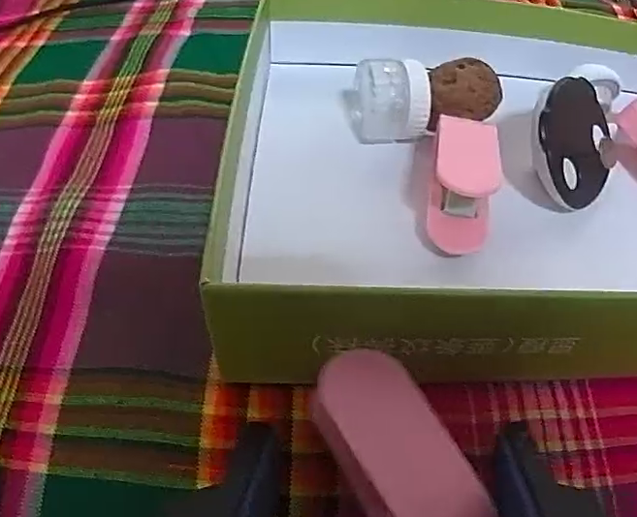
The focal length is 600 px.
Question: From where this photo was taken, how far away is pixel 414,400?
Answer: It's 11.0 cm away.

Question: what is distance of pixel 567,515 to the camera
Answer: Somewhere near 7.9 cm.

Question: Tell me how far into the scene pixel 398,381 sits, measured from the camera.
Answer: Its depth is about 11.3 cm.

